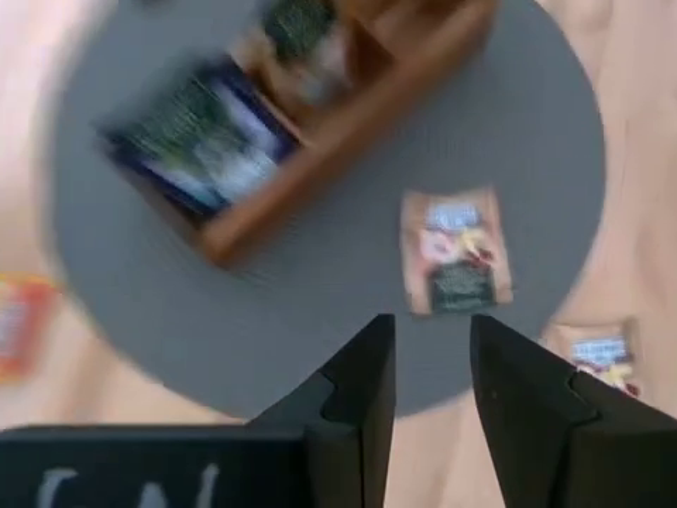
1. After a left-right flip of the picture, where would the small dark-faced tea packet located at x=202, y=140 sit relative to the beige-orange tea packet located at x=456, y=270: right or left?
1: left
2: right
2
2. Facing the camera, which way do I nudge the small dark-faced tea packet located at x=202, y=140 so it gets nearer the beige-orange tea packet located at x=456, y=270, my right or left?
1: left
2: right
1
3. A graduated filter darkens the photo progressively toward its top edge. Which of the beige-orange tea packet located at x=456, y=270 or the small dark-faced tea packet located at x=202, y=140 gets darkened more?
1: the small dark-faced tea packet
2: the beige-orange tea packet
1
